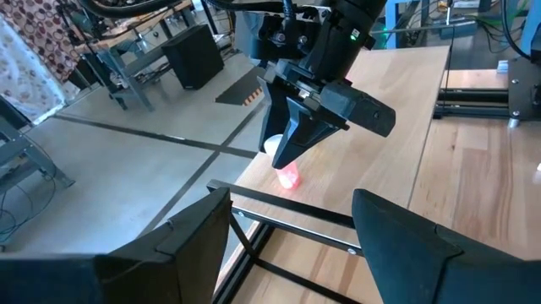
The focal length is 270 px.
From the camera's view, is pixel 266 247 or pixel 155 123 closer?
pixel 266 247

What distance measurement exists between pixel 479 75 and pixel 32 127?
17.167 feet

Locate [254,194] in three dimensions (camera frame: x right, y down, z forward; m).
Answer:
(-0.021, 0.047, 0.320)

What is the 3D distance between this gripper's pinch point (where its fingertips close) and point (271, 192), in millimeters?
209

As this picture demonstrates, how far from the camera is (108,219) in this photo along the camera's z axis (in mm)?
1943

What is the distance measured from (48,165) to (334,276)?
9.856 ft

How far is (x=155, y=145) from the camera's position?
2.593 meters

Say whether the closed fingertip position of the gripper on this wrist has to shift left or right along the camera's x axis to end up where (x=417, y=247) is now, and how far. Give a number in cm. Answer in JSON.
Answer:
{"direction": "right", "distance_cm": 2.7}

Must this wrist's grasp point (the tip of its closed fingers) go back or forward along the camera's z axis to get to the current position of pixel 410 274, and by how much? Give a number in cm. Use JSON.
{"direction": "back", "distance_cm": 3.8}

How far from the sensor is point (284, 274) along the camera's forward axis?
1.285 feet

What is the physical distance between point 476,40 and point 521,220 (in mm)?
2457

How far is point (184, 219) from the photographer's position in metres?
0.075

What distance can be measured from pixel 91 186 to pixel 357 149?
2634 millimetres

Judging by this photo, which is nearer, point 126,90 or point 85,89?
point 126,90

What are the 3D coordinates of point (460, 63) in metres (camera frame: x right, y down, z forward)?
(1.396, -0.671, 2.011)

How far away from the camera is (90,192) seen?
228.3 centimetres

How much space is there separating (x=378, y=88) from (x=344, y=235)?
25.9cm

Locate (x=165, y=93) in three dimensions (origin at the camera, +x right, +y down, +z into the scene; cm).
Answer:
(-140.2, -79.8, 357.9)

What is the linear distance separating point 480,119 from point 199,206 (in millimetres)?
593

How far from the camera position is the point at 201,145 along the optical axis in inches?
92.87

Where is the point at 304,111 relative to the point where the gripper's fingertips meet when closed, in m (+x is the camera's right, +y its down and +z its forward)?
(0.020, -0.058, 0.146)

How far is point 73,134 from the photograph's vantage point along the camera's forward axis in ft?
11.041

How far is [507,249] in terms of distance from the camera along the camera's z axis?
0.333m

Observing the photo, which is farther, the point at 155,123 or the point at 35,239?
the point at 155,123

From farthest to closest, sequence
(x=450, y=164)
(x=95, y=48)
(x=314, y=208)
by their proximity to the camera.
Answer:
(x=95, y=48), (x=450, y=164), (x=314, y=208)

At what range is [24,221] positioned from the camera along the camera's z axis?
222.3 centimetres

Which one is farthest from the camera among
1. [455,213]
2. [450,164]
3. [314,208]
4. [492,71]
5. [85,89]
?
[85,89]
